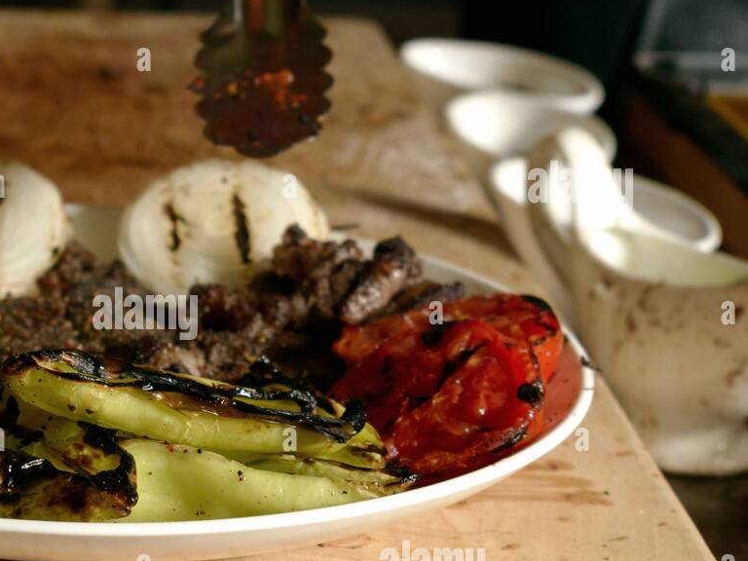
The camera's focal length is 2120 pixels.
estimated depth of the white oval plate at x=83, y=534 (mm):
572
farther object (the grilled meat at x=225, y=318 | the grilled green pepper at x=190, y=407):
grilled meat
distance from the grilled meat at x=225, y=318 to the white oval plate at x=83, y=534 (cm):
16.2
